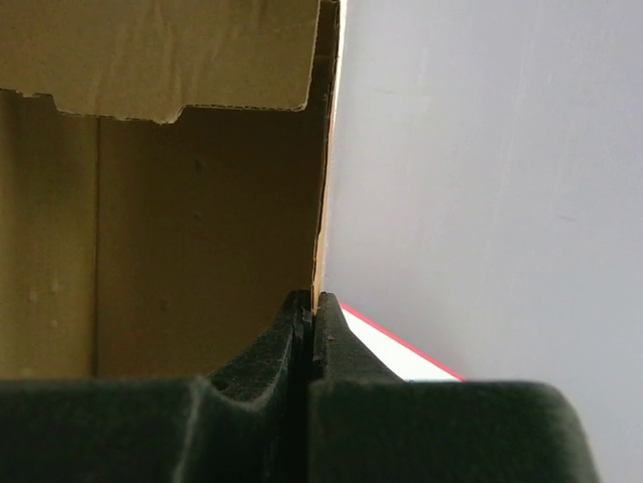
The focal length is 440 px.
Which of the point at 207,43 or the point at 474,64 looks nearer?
the point at 207,43

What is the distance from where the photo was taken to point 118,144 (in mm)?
174

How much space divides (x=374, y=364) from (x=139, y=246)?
5.11 inches

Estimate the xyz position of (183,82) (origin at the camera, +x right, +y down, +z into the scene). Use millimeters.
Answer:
(-32, -37, 101)

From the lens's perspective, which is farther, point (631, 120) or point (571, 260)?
point (571, 260)

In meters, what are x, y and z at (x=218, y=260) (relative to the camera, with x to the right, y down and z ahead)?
(-0.041, 0.007, 0.175)

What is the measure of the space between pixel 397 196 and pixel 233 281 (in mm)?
485

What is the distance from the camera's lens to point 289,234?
16.9 centimetres

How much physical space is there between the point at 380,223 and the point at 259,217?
0.49 m

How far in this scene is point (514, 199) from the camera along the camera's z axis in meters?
0.59

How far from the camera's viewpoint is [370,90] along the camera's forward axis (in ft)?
1.98

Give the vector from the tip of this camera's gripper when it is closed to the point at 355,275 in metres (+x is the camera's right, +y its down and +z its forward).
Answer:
(0.055, 0.033, 0.531)

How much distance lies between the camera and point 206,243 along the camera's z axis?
176 millimetres

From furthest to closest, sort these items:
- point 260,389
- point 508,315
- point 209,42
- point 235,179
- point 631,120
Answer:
point 508,315 → point 631,120 → point 235,179 → point 209,42 → point 260,389

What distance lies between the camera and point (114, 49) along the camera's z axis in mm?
103

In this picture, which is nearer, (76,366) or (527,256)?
(76,366)

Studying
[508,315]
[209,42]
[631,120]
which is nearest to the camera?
[209,42]

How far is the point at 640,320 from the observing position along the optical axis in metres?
0.58

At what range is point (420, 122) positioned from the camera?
59.6 cm

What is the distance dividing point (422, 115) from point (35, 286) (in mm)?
534

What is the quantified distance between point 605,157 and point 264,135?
1.770 ft

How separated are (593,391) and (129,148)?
70.1 cm

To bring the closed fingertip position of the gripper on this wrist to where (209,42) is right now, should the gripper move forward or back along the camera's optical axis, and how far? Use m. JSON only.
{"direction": "back", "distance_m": 0.048}

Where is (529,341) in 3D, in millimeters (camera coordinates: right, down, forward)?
(307, 147, 631)

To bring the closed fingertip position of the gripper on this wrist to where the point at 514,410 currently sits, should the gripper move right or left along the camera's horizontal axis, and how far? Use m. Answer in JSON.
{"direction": "right", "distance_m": 0.016}

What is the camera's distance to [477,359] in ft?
2.17

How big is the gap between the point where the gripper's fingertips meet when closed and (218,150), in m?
0.07
